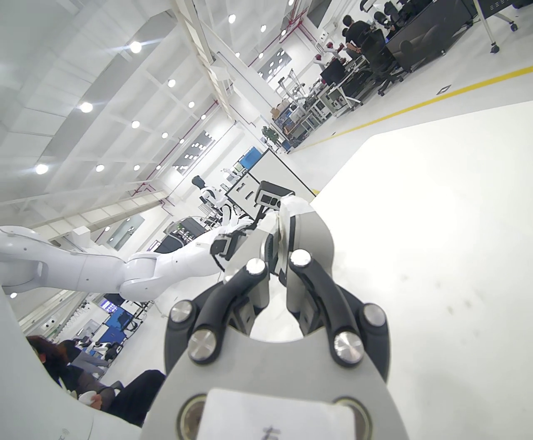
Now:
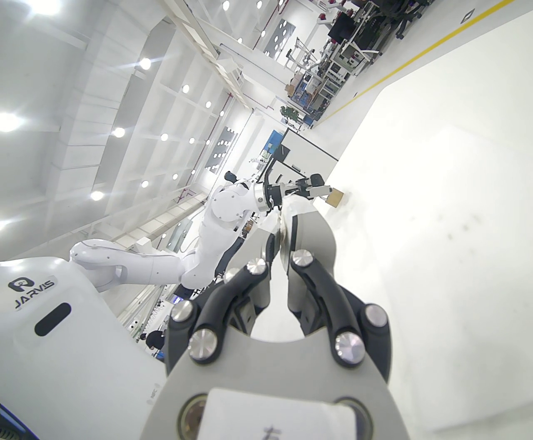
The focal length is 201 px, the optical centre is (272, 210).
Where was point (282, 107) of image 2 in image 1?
[264, 127]
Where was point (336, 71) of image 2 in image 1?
[320, 109]
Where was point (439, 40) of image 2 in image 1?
[413, 104]
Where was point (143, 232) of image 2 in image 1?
[84, 221]
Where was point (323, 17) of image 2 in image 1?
[318, 58]
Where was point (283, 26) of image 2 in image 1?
[280, 55]
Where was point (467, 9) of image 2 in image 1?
[444, 84]
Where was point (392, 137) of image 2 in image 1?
[381, 186]
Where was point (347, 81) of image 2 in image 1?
[327, 120]
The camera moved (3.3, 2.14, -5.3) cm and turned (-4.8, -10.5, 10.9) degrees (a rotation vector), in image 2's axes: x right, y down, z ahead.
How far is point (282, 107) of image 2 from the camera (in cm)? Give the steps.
Same point in image 1: (264, 127)
Lens distortion: small
Without the rotation = (264, 127) rotated by (4.8, 10.5, -10.9) degrees = (283, 106)
Disparity in x = 283 - 282 = 1 px, too small to triangulate
Depth ~ 556.2 cm
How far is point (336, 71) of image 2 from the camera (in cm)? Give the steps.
Same point in image 1: (320, 109)
Lens distortion: small
Without the rotation = (320, 109) rotated by (4.8, 10.5, -10.9) degrees = (340, 69)
Disparity in x = 340 - 336 = 4 px, too small to triangulate
Depth ~ 468.1 cm
